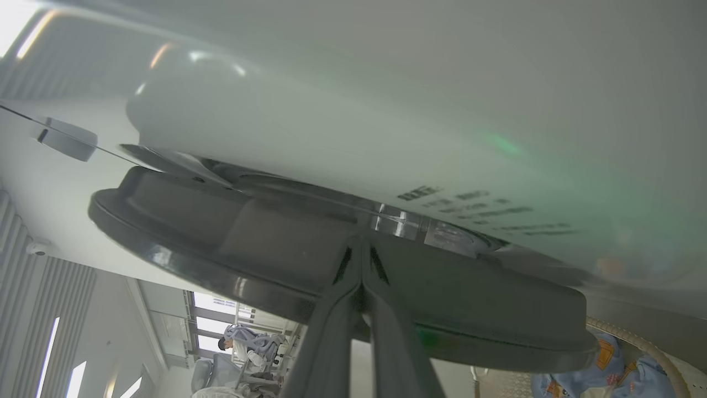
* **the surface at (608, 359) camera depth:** 34.6cm
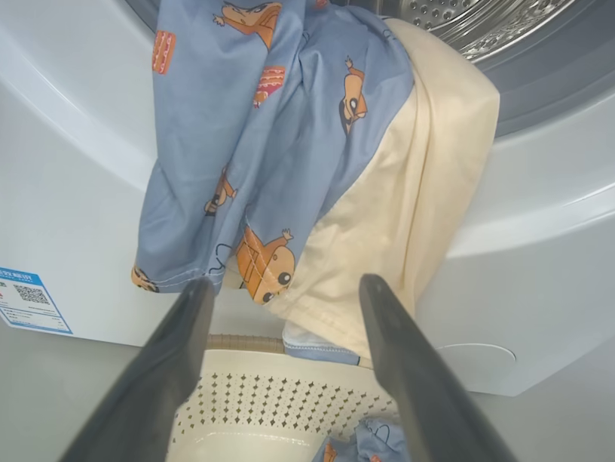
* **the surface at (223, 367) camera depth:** 31.8cm
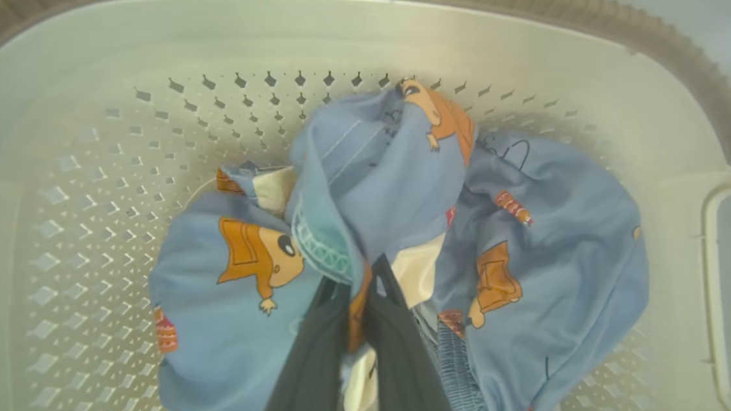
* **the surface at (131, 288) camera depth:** 14.6cm
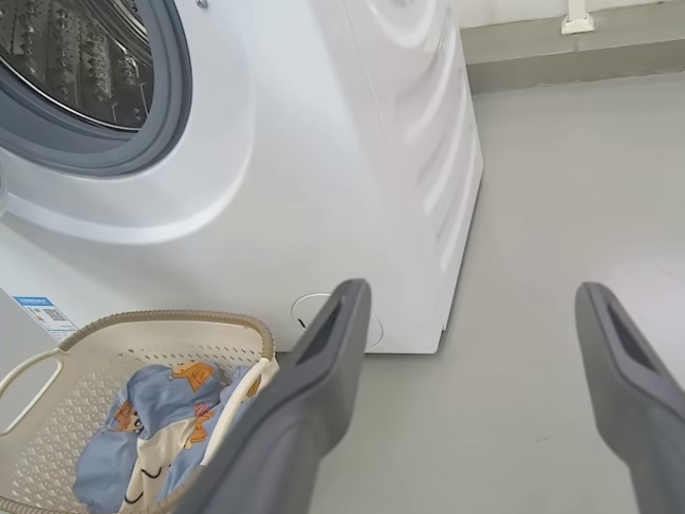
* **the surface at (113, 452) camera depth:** 61.2cm
